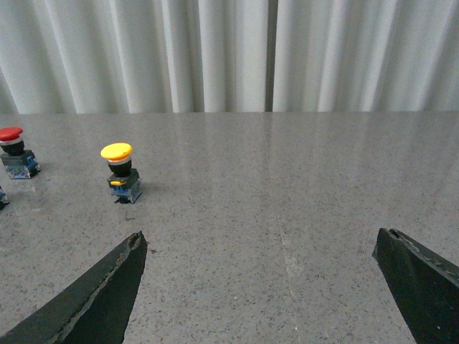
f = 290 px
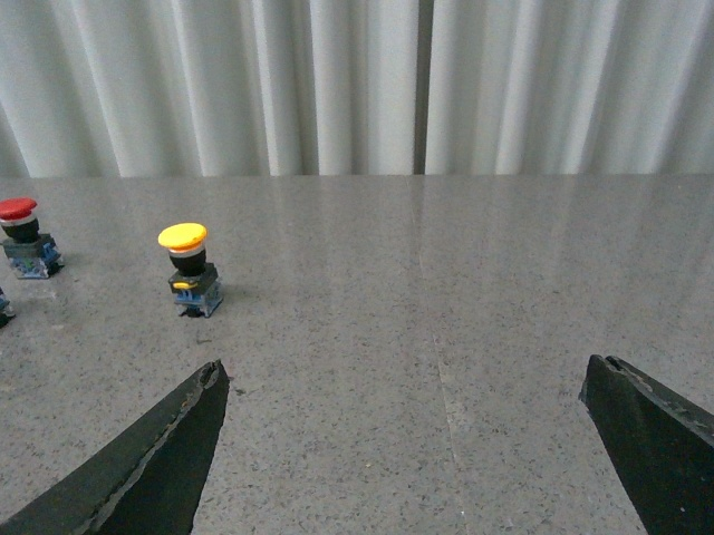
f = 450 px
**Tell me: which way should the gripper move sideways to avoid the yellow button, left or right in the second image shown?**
right

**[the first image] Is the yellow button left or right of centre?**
left

